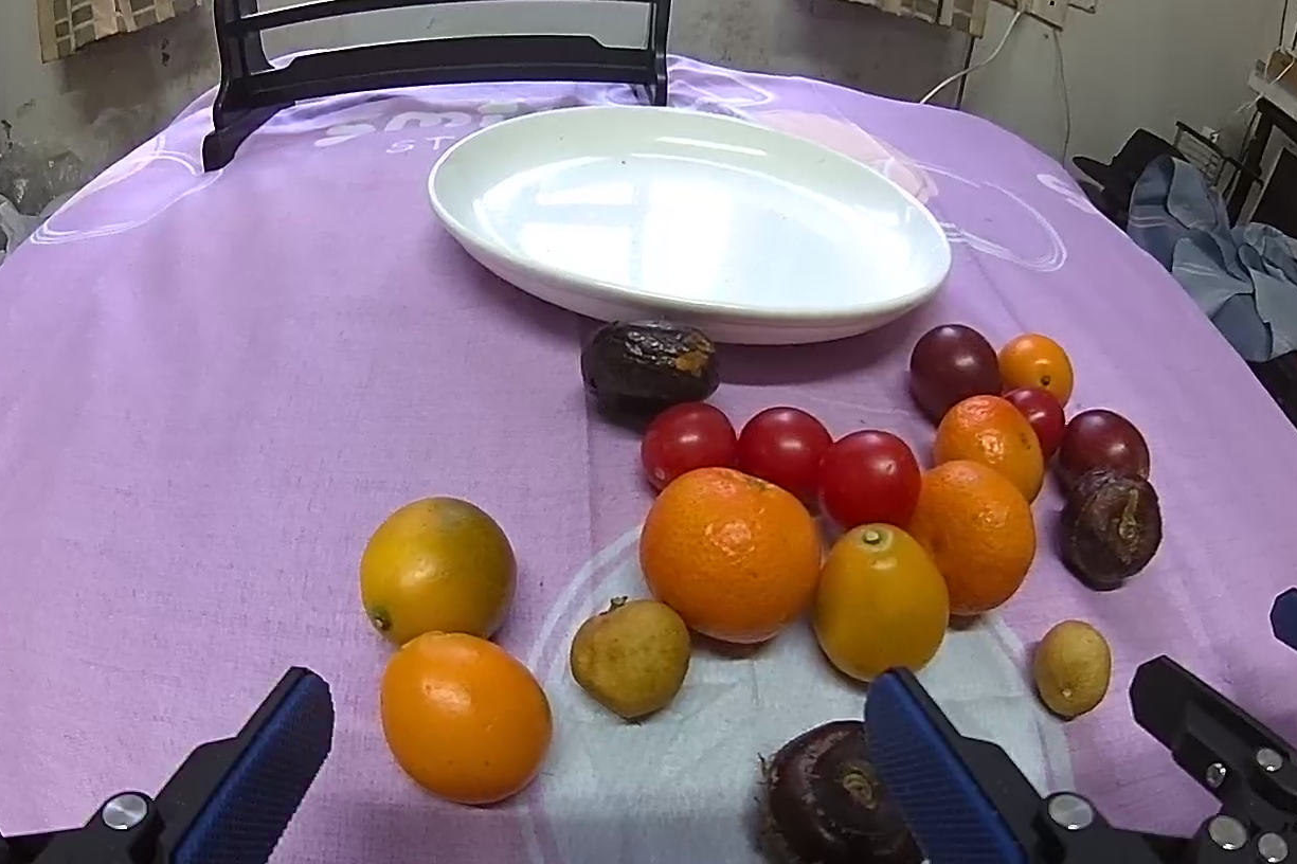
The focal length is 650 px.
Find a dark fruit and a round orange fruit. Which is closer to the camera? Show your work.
Dark fruit: at (832, 831), depth ≈ 11.5 cm
Round orange fruit: at (733, 549), depth ≈ 14.6 cm
Depths: 11.5 < 14.6
Answer: dark fruit
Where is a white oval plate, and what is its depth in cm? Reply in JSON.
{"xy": [733, 229], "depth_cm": 31.3}
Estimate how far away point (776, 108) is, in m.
0.460
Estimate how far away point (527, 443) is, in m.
0.210
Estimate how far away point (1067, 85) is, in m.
0.852
